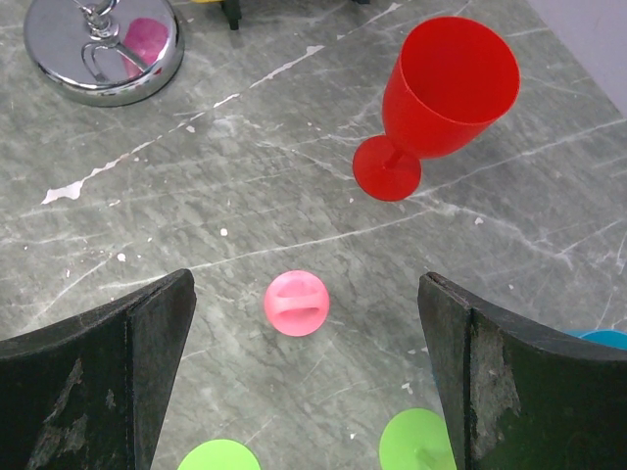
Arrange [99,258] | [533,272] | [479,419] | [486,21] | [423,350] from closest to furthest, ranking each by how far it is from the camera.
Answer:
[479,419] → [99,258] → [423,350] → [533,272] → [486,21]

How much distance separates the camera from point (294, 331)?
0.24 m

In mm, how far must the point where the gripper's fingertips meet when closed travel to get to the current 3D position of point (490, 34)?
224

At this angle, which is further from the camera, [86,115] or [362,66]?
[362,66]

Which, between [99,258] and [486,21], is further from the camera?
[486,21]

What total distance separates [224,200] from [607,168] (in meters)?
0.44

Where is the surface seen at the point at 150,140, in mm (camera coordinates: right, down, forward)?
(-168, -91, 378)

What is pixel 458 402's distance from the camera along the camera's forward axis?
108 mm

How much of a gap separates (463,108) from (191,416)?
34.5 centimetres

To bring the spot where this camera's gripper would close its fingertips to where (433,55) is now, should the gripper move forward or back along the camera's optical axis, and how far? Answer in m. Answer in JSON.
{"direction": "forward", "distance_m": 0.136}

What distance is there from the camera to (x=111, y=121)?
1.236 ft

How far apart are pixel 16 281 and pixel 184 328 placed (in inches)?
11.57

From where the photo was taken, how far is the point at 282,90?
41.1 centimetres

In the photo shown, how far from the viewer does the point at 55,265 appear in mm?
341

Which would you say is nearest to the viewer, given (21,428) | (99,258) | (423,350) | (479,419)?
(21,428)

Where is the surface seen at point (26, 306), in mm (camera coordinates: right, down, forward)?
(-255, 65, 331)

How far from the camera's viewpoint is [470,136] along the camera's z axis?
0.26 meters

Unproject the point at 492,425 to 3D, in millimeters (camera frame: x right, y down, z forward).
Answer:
(40, 45, 89)

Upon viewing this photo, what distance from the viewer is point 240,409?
1.110 feet

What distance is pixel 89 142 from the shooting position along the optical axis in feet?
1.21

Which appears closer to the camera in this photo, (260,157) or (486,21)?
(260,157)

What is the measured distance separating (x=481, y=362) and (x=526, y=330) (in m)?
0.01

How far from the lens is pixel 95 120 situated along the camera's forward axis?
1.229 feet

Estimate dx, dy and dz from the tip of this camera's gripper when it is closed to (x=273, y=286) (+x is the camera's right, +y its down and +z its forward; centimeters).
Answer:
(-2.7, 1.7, 9.4)

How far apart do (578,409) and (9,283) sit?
0.41 metres

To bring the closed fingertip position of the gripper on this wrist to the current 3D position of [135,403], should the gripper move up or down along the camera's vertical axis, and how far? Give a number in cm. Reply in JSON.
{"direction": "down", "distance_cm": 2.8}

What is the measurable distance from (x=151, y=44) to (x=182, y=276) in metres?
0.34
